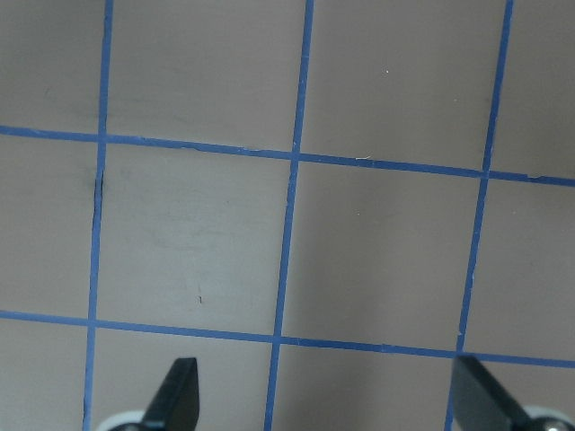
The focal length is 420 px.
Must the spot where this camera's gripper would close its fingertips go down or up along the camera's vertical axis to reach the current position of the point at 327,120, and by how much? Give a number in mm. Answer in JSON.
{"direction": "up", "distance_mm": 175}

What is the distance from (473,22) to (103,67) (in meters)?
0.453

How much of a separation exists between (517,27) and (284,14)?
11.20 inches

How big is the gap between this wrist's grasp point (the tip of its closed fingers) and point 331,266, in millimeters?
376

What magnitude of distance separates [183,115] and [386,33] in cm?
26.7

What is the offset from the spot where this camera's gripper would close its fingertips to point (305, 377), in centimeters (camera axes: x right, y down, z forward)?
(0.7, 15.7, 38.8)

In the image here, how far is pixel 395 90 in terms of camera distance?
20.17 inches

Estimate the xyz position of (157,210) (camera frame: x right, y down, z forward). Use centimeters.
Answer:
(-16.9, -0.5, 52.5)

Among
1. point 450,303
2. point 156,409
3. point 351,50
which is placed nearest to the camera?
point 156,409

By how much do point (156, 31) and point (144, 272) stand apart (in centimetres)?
29.8

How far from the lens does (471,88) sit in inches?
20.19

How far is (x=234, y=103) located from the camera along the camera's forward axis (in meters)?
0.512

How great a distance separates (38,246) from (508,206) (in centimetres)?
60.1

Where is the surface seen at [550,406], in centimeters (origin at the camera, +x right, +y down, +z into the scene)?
(34.8, 25.8, 55.5)

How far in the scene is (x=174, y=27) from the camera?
50.2 centimetres

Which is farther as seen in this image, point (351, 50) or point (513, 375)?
point (513, 375)

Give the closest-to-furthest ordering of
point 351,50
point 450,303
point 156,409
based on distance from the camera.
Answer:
point 156,409, point 351,50, point 450,303

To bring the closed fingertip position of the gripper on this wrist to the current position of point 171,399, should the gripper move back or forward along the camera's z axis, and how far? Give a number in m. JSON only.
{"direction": "back", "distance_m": 0.043}

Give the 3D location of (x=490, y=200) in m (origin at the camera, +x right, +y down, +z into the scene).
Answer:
(0.253, -0.018, 0.527)

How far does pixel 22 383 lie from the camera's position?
54.6 cm

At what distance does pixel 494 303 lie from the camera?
54.0cm

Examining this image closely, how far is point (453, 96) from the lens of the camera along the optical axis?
0.514 metres

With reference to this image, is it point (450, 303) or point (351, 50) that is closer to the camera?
point (351, 50)

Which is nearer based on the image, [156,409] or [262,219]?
[156,409]

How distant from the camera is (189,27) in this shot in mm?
502

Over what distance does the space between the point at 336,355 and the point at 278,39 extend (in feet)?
1.336

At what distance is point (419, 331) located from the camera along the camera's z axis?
543mm
